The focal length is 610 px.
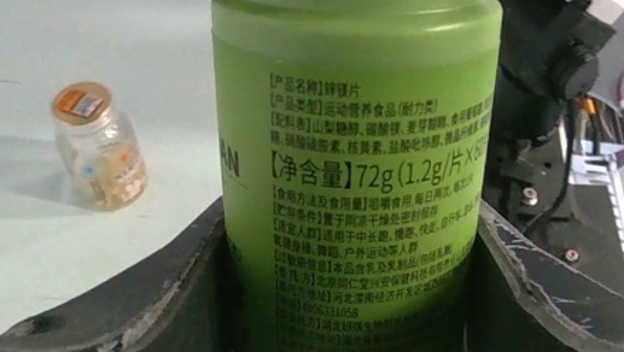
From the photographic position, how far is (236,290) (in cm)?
11.4

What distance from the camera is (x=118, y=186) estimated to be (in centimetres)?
45.6

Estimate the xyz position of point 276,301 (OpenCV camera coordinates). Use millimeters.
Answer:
(-6, 22, 113)

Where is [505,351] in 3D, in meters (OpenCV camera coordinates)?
(0.029, 0.027, 0.092)

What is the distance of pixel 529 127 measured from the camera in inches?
18.59

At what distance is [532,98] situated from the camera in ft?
1.474

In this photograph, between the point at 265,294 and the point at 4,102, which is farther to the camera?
the point at 4,102

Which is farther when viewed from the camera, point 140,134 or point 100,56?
point 100,56

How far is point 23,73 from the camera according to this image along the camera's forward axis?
1.819ft

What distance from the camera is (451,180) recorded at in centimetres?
10.3

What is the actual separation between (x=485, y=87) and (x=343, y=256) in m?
0.037

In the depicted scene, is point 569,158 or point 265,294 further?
point 569,158

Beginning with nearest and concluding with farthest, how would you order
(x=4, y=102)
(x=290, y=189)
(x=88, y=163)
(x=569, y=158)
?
1. (x=290, y=189)
2. (x=88, y=163)
3. (x=569, y=158)
4. (x=4, y=102)

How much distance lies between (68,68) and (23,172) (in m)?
0.114

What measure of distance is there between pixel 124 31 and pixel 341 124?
54.1 centimetres

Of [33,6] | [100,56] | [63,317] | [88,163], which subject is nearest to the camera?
[63,317]

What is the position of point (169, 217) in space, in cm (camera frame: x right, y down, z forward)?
(-10.5, 3.0, 47.0)

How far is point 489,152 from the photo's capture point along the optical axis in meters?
0.492

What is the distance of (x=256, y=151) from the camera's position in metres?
0.103

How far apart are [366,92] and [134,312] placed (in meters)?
0.044

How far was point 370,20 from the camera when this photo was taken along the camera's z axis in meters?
0.088

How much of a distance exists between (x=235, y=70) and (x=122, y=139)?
35.4 cm
